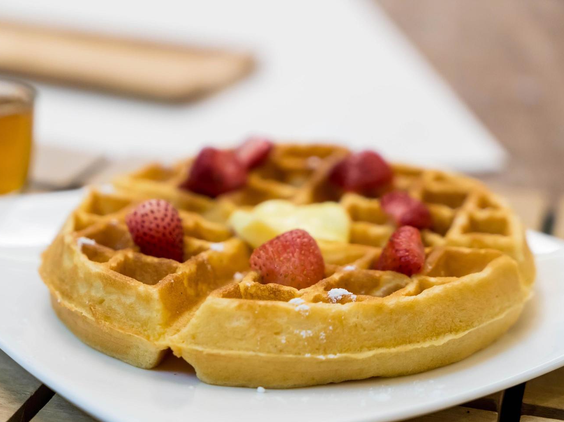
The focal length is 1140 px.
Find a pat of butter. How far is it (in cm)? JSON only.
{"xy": [290, 220], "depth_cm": 43.2}
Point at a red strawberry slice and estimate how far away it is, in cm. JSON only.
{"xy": [289, 260], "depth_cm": 39.3}
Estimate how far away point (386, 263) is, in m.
0.41
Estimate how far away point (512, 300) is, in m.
0.40
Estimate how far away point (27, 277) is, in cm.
43.7
